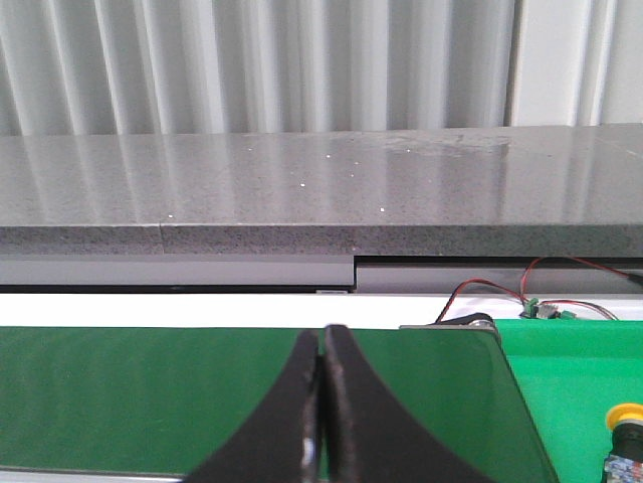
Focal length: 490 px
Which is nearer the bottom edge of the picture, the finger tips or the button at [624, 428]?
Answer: the button at [624, 428]
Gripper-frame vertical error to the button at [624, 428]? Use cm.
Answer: down: 17.9 cm
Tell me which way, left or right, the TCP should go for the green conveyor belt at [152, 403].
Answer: left
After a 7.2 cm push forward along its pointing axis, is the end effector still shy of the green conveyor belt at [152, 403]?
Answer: yes
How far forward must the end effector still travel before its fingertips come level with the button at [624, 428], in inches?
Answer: about 7.1 in
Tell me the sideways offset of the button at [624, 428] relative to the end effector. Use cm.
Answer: right: 20.8 cm
